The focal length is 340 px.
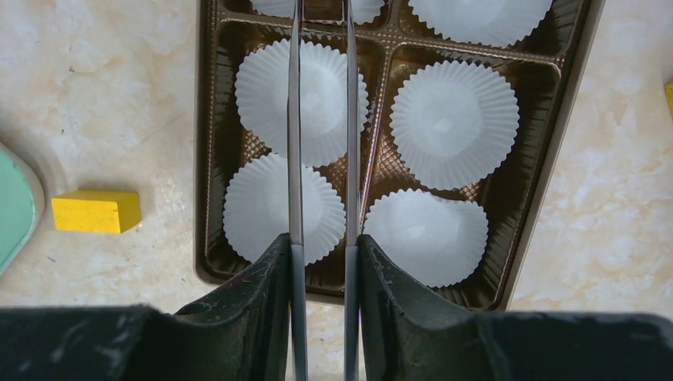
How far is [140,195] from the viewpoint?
0.266 metres

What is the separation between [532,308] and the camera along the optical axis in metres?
0.274

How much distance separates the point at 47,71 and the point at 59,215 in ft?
0.342

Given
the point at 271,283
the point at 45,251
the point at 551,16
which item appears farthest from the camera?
the point at 45,251

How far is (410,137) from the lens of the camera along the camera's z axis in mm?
233

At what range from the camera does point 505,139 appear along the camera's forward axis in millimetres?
215

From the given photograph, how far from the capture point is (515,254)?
0.682ft

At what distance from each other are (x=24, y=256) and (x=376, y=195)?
299mm

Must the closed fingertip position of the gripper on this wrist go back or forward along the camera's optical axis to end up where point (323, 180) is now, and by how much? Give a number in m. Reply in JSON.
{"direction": "forward", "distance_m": 0.079}

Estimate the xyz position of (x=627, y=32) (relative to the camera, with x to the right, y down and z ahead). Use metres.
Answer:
(0.188, -0.104, 0.220)

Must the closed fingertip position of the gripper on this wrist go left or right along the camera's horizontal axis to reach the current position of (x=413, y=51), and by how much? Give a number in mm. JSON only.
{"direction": "right", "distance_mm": 47}

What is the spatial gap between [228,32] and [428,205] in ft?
0.561

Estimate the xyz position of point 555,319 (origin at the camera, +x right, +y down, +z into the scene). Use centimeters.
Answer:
(2.2, 1.3, 3.4)

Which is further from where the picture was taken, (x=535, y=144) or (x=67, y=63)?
(x=67, y=63)

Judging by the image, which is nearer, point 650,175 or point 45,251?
point 650,175

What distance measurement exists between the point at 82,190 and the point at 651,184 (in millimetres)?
424

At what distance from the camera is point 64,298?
0.295m

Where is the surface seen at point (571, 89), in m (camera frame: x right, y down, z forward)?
(0.124, -0.055, 0.180)

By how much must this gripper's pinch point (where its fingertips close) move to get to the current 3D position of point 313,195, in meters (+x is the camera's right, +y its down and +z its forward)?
(-0.012, -0.018, 0.087)

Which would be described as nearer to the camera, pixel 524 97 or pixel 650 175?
pixel 524 97

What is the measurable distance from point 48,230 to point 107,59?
15.1cm

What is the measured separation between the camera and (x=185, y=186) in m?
0.263

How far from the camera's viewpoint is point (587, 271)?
263mm

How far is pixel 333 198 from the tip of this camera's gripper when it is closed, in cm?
8.5

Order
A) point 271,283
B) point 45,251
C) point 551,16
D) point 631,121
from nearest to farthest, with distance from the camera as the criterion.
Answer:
point 271,283 → point 551,16 → point 631,121 → point 45,251

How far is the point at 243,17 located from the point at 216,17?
0.014 meters

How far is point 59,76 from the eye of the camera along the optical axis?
24.6 cm
